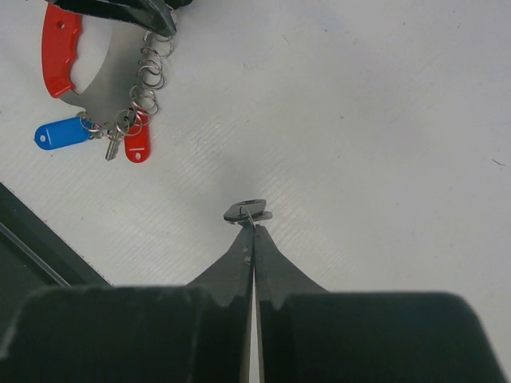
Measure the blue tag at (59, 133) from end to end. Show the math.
True size ≈ 4.3 cm
Edge pixels: (35, 140), (84, 128)
Size in pixels = √((84 - 35)² + (140 - 128)²) = 50 px
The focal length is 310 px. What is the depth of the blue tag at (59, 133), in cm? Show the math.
Depth = focal length × true size / size in pixels = 310 × 4.3 / 50 = 26.7 cm
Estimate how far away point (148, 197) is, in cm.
27.7
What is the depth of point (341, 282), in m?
0.296
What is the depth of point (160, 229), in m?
0.280
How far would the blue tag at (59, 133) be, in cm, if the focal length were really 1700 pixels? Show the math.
Depth = focal length × true size / size in pixels = 1700 × 4.3 / 50 = 146.2 cm
